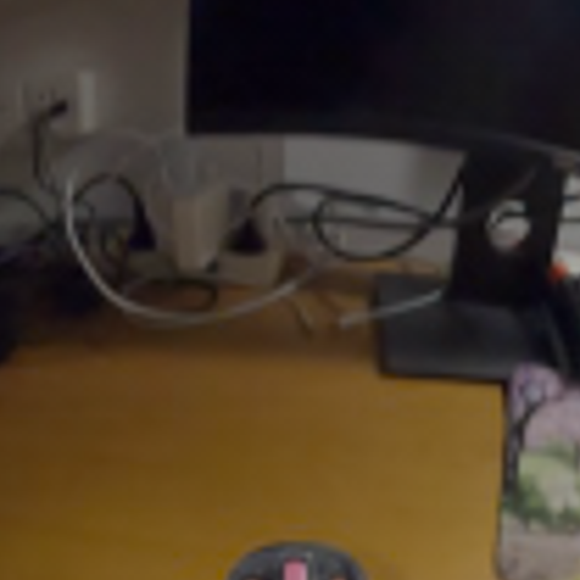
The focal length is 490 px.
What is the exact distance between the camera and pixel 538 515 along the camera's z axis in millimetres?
247

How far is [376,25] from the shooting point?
0.298 meters

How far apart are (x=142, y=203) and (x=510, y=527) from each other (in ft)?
1.571

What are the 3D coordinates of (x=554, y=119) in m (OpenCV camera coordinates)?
(0.188, -0.139, 0.307)

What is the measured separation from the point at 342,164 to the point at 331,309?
0.205 metres

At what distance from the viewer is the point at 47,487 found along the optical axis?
266 mm

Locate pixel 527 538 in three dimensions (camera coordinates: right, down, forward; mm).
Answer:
(139, 136, 232)

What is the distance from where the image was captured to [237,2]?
29.8cm

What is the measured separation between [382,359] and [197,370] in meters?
0.150

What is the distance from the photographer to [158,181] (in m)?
0.494

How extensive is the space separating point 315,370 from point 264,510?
148 mm

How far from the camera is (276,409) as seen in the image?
342 mm

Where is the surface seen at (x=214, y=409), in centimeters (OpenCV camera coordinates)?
(-5.5, 8.4, 34.1)

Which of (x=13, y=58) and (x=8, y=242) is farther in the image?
(x=8, y=242)

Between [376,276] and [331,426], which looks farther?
[376,276]

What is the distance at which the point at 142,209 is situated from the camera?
533mm

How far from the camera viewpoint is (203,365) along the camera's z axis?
15.48 inches

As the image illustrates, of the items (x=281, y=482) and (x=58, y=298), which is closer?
(x=281, y=482)

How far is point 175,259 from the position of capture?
1.611 ft

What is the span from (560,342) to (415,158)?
0.961ft

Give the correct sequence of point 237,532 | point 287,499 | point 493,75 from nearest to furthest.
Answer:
point 237,532, point 287,499, point 493,75

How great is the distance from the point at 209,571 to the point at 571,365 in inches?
13.11

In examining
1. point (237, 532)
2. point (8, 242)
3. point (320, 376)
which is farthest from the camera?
point (8, 242)
